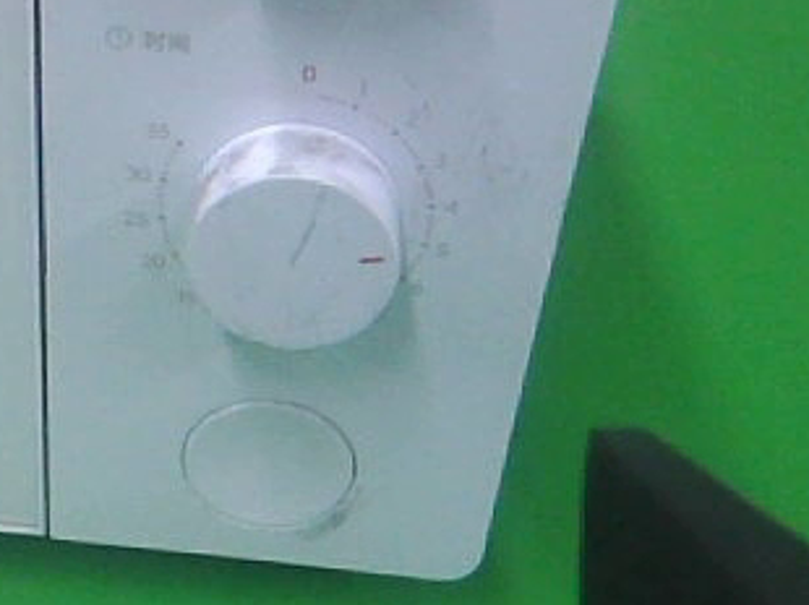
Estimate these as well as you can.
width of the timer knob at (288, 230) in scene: 3.5 centimetres.
